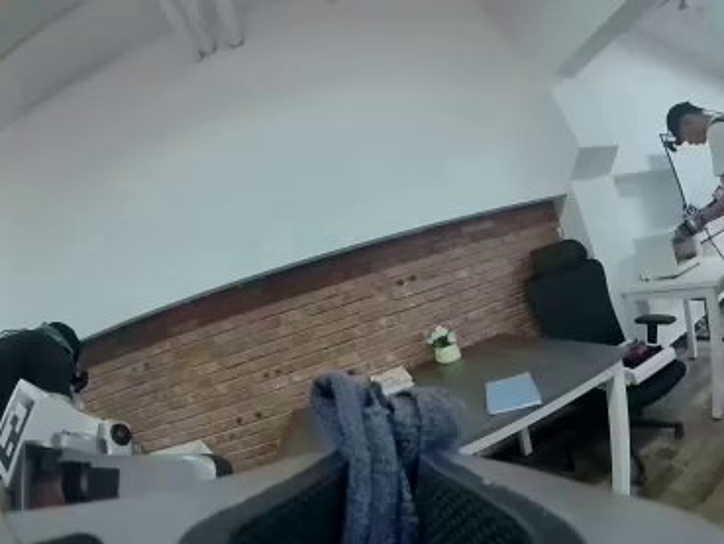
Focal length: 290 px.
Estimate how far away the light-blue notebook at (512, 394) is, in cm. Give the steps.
Actual size ≈ 15.2 cm
Opposite edges: (486, 401), (536, 388)
Apparent size = sqrt((536 - 486)^2 + (401 - 388)^2) = 52 px
Distance from the camera = focal length * actual size / apparent size = 290 * 15.2 / 52 = 84.8 cm
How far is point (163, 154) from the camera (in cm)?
116.1
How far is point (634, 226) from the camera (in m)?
1.72
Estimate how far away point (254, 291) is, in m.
1.38
